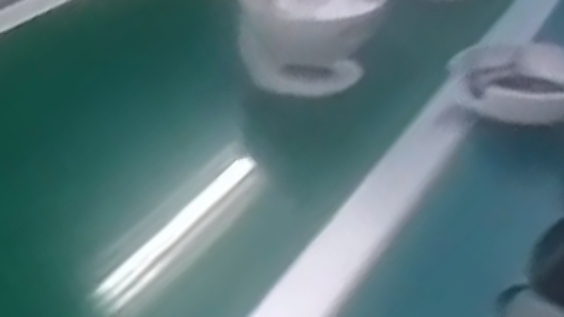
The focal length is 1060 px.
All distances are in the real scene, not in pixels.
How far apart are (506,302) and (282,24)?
376 mm

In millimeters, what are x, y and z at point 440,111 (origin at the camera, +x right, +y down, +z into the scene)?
(126, -38, 839)

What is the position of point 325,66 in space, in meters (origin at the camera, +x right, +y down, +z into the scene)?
(0.036, -0.078, 0.892)

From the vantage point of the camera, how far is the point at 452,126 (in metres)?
0.824

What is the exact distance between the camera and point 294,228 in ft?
3.464

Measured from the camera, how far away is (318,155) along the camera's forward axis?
1030 mm

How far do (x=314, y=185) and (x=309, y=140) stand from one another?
4.6 centimetres

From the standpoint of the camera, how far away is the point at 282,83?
0.925m

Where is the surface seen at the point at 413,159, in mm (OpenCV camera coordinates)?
(98, 1, 789)

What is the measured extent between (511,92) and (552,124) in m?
0.050

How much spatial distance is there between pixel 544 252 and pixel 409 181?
0.657ft

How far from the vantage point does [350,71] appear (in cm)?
91.8

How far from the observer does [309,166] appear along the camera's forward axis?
3.392 ft

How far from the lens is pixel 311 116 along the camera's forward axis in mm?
1018

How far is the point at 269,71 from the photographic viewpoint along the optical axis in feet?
3.021

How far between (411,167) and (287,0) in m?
0.186

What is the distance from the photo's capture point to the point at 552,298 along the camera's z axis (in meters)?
0.564
